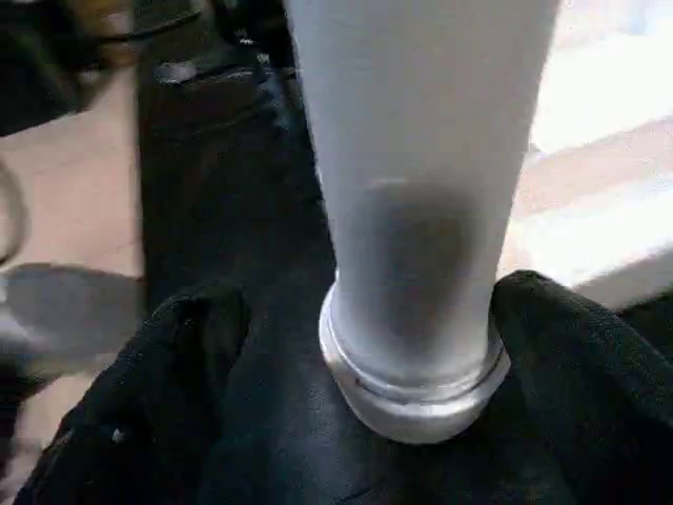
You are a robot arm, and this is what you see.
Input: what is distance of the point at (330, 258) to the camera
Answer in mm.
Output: 241 mm
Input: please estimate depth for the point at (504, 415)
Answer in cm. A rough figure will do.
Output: 18 cm
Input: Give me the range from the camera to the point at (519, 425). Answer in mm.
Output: 173 mm
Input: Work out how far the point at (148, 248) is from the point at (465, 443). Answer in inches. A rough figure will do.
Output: 8 in
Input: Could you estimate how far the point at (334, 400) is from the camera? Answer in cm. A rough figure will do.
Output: 19 cm
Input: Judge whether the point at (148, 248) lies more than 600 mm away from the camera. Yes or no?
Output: no
